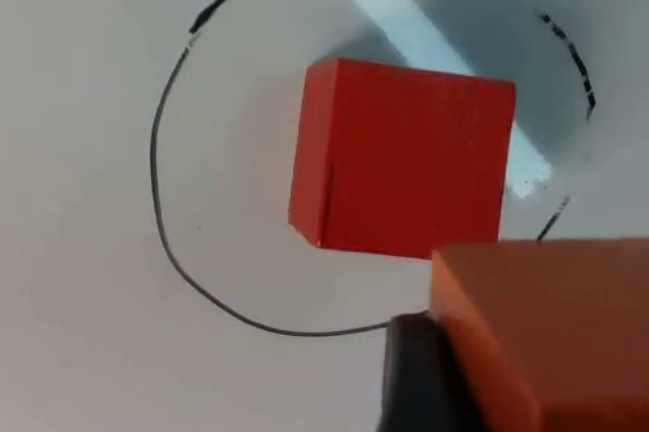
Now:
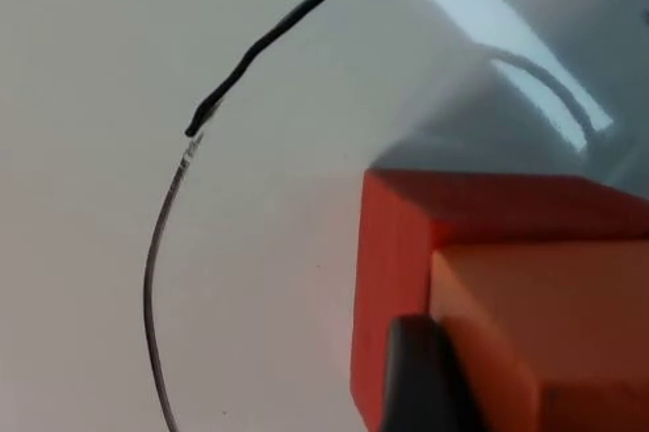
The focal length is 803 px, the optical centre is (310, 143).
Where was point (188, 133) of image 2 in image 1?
[191, 30]
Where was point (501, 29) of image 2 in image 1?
out of view
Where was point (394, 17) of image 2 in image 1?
out of view
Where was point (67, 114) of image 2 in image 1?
[112, 11]
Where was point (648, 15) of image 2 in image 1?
out of view
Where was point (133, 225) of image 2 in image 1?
[149, 90]
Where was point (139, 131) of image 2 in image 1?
[159, 27]
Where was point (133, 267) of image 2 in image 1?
[146, 118]
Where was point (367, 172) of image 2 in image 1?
[308, 68]
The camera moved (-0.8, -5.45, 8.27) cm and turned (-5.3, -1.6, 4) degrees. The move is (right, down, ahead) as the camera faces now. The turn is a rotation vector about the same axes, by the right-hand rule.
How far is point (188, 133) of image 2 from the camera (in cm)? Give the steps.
Same point in image 1: (191, 30)
Lens distortion: small
With the camera's turn undone = (191, 30) rotated by (5.3, 1.6, -4) degrees = (202, -38)
Shift in y = -38 − 133 = -171 px
Pixels from centre = -38 − 143 = -181 px
Depth = (focal length × move down − pixels from centre × move ahead) ÷ shift = (803 × (-5.45) − (-181) × 8.27) ÷ (-171) = (-4376.35 − (-1496.87)) ÷ (-171) = -2879.48 ÷ (-171) = 16.8 cm
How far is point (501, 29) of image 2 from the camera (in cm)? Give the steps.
Same point in image 1: out of view, so can't triangulate
Depth ≈ 17.7 cm
